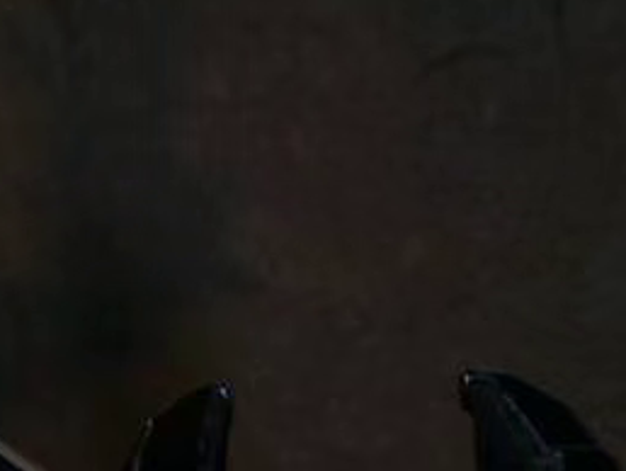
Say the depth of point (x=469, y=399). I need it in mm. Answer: 107mm
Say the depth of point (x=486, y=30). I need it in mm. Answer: 180mm
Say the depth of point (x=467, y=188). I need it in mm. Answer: 207mm
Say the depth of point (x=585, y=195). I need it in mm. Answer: 192mm
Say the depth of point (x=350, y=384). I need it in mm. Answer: 275mm
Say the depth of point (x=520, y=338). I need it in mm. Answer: 228mm
